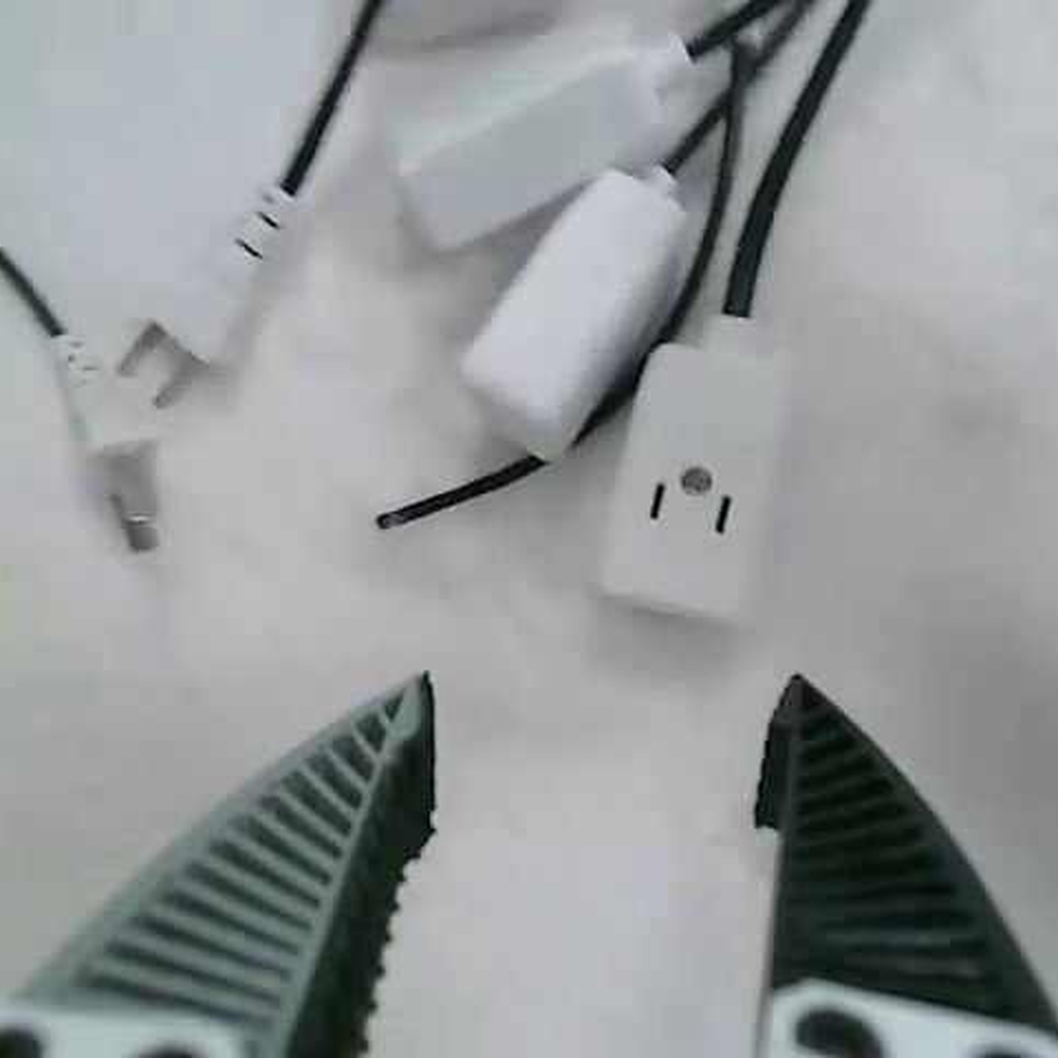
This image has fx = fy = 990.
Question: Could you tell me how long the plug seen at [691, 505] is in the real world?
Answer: Estimated 0.056 metres.

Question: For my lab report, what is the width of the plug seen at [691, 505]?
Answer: Maybe 0.026 metres.

